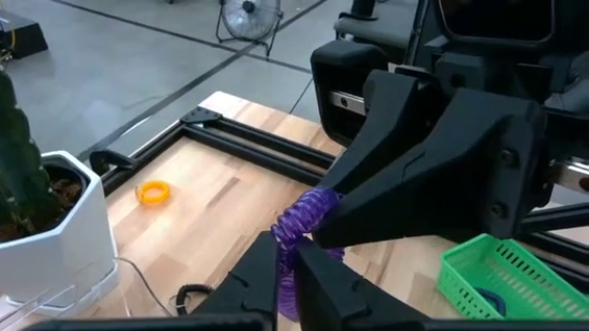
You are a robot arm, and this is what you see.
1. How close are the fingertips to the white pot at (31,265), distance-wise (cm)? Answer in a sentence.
Measured at the fingertips, my distance to the white pot is 30.1 centimeters.
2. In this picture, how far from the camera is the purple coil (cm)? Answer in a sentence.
Along the camera's viewing axis, the purple coil is 10.5 centimeters out.
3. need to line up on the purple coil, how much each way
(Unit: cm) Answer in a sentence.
To center the purple coil on the tool axis, the gripper moves 0.2 centimeters right and 1.0 centimeters up.
